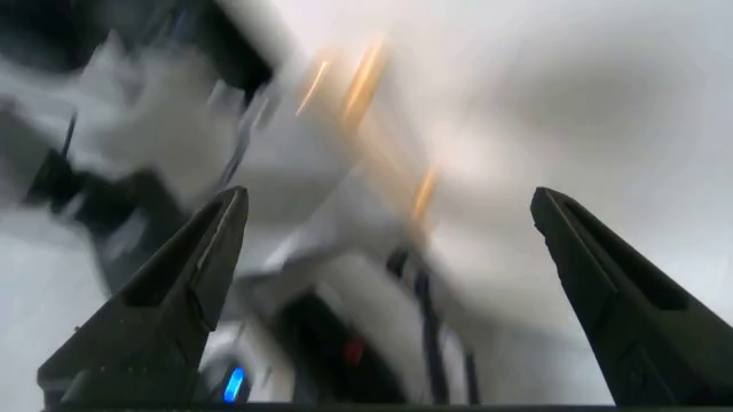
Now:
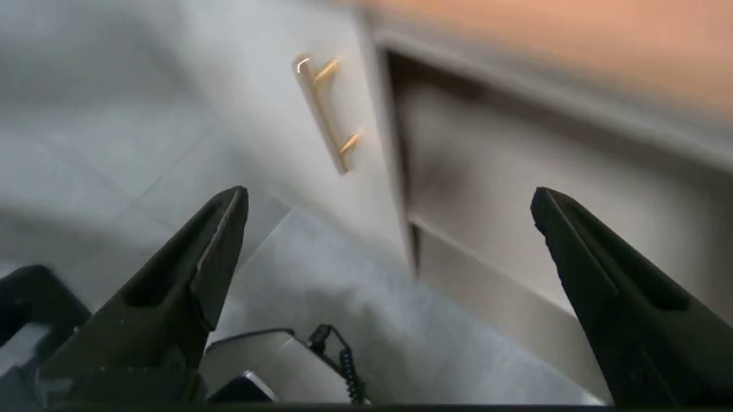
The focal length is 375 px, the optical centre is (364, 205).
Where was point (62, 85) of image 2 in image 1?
out of view
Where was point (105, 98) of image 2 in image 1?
out of view
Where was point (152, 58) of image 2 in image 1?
out of view
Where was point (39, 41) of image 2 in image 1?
out of view
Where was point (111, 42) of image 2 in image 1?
out of view
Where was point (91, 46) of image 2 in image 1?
out of view
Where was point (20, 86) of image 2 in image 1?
out of view
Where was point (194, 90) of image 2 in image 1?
out of view
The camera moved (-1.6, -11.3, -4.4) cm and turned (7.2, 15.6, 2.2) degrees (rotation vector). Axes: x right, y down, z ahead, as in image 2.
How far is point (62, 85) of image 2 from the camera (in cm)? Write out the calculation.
Match in image 1: out of view, so can't triangulate
Estimated depth: about 51.9 cm
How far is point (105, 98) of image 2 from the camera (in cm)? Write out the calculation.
Match in image 1: out of view, so can't triangulate
Estimated depth: about 56.6 cm
